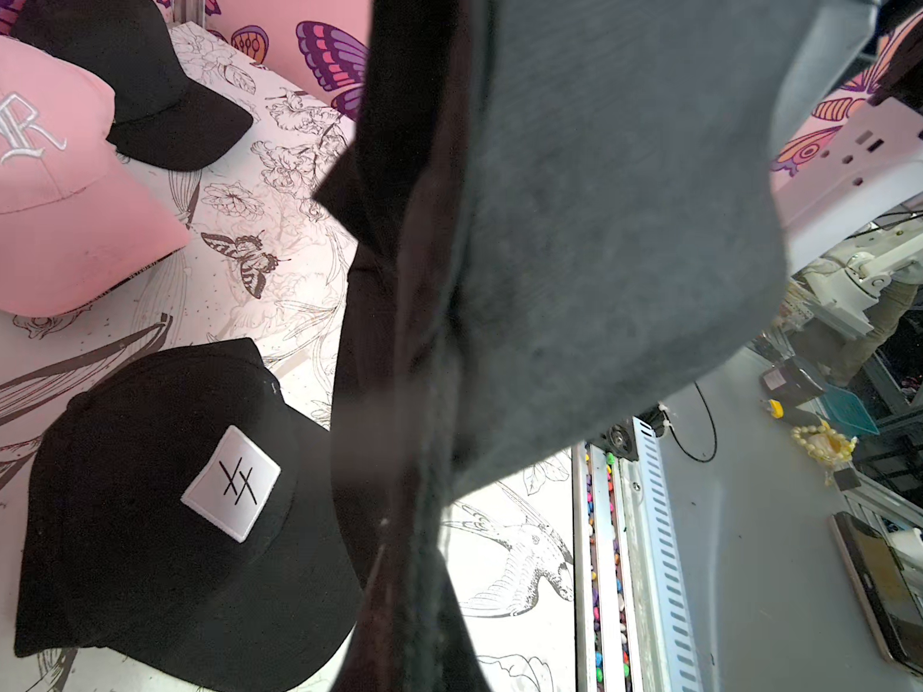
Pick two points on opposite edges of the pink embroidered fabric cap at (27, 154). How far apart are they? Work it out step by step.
Real span ≈ 19.1 cm
Edge pixels: (27, 45), (27, 316)
Span in the image = 316 − 45 = 271 px
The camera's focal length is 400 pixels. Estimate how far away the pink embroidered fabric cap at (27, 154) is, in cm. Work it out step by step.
Distance from the camera = focal length × real span ÷ span in the image = 400 × 19.1 ÷ 271 = 28.2 cm
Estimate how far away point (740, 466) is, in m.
0.56
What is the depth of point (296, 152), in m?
0.53
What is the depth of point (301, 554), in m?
0.27
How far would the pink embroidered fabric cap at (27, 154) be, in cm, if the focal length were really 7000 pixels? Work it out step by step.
Distance from the camera = focal length × real span ÷ span in the image = 7000 × 19.1 ÷ 271 = 493.4 cm
